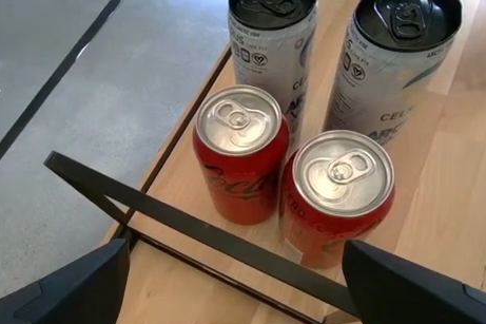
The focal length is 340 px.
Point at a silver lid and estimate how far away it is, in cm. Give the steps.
Pixel: (238, 121)
Edge pixels: (202, 139), (275, 102)
Size in pixels = sqrt((275 - 202)^2 + (139 - 102)^2) = 82 px
True size: about 5.3 cm
Distance from the camera = focal length * true size / size in pixels = 340 * 5.3 / 82 = 22.0 cm
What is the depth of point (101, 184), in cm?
20.7
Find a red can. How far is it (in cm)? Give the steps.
Pixel: (337, 195)
Edge pixels: (291, 158), (365, 232)
Size in pixels = sqrt((365 - 291)^2 + (232 - 158)^2) = 105 px
True size: about 5.9 cm
Distance from the camera = focal length * true size / size in pixels = 340 * 5.9 / 105 = 19.1 cm
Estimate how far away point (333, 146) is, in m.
0.200
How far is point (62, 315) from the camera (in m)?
0.067
